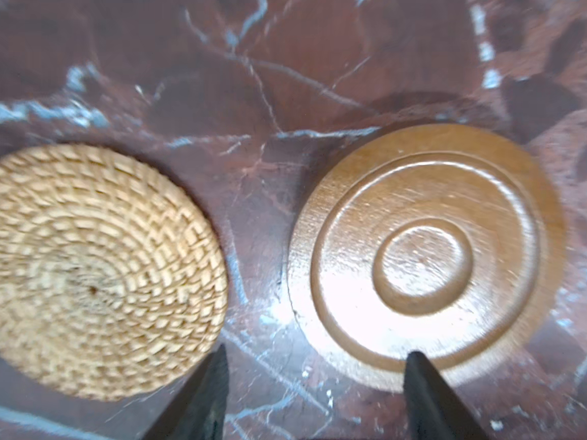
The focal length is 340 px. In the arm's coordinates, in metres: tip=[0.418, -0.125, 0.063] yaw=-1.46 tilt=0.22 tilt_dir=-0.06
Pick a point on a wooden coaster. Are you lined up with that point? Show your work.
Wooden coaster: at (427, 259)
Going straight down, the gripper lands at: (309, 288)
Gap right in the picture: about 0.048 m
Gap up in the picture: about 0.008 m
Picture right, in the arm's axes = (cos(yaw), sin(yaw)) = (cos(-1.46), sin(-1.46)) = (0.111, -0.994)
Picture up, in the arm's axes = (-sin(yaw), cos(yaw)) = (0.994, 0.111)
Move = gap right * picture right + gap up * picture up = 0.048 * (0.111, -0.994) + 0.008 * (0.994, 0.111) = (0.013, -0.047) m
Goal = tip + move = (0.418, -0.125) + (0.013, -0.047) = (0.431, -0.172) m
Distance to move = sqrt(0.013^2 + (-0.047)^2) = 0.049 m
Lined up (within 0.02 m)? 0.049 >= 0.02, so no
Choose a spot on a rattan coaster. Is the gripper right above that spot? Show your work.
Rattan coaster: at (85, 270)
Going straight down, the gripper lands at: (309, 288)
Gap right in the picture: about -0.087 m
Gap up in the picture: about 0.006 m
Picture right, in the arm's axes = (cos(yaw), sin(yaw)) = (cos(-1.46), sin(-1.46)) = (0.111, -0.994)
Picture up, in the arm's axes = (-sin(yaw), cos(yaw)) = (0.994, 0.111)
Move = gap right * picture right + gap up * picture up = -0.087 * (0.111, -0.994) + 0.006 * (0.994, 0.111) = (-0.004, 0.087) m
Goal = tip + move = (0.418, -0.125) + (-0.004, 0.087) = (0.414, -0.038) m
Distance to move = sqrt((-0.004)^2 + 0.087^2) = 0.087 m
Lined up (within 0.02 m)? 0.087 >= 0.02, so no
